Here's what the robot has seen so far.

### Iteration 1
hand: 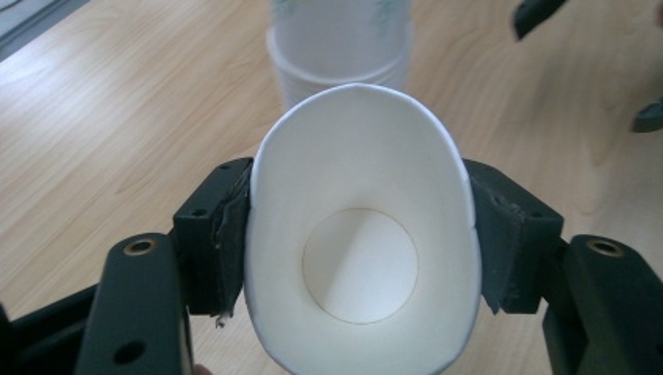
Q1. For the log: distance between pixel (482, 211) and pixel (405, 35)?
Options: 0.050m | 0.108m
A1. 0.108m

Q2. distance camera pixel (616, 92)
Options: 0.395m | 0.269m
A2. 0.269m

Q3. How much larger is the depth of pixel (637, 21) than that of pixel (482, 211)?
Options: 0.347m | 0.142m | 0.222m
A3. 0.222m

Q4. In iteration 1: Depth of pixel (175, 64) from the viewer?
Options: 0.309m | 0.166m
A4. 0.309m


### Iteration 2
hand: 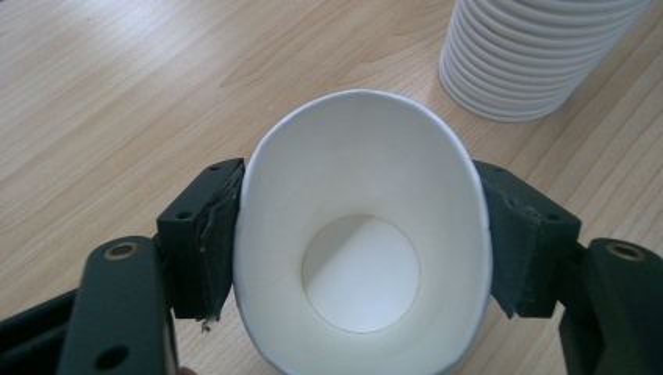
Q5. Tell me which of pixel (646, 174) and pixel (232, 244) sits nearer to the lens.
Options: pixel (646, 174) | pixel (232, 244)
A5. pixel (232, 244)

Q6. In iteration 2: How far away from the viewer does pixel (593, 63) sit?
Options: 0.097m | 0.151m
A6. 0.151m

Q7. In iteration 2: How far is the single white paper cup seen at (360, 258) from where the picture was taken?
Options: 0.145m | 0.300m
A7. 0.145m

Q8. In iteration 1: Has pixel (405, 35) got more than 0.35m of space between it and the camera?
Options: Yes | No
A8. No

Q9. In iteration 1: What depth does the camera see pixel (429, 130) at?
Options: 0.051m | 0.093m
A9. 0.093m

